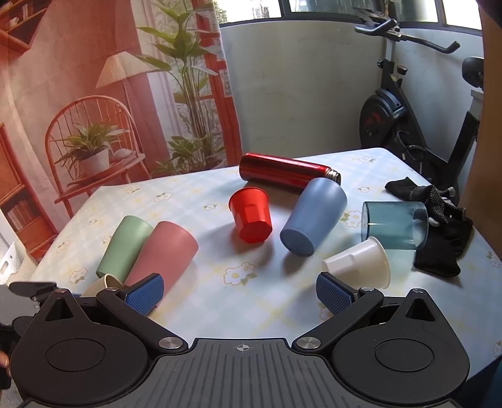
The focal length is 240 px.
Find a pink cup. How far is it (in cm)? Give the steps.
Pixel: (169, 248)
Edge pixels: (141, 248), (181, 274)
Size in the image = √((181 - 141)² + (274 - 248)²) = 48 px
Physical size ≈ 6.1 cm
Distance = focal length · physical size / size in the image = 240 · 6.1 / 48 = 30.5 cm
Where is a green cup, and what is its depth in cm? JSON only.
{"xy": [128, 240], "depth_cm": 30.9}
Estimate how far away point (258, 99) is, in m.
1.23
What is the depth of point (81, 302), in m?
0.07
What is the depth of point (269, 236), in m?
0.35
